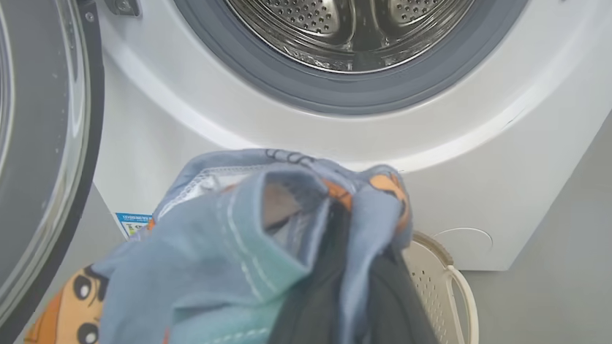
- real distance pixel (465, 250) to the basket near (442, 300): 0.113 m
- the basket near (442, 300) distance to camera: 0.422 m
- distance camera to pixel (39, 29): 0.235 m
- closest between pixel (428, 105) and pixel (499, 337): pixel (428, 105)
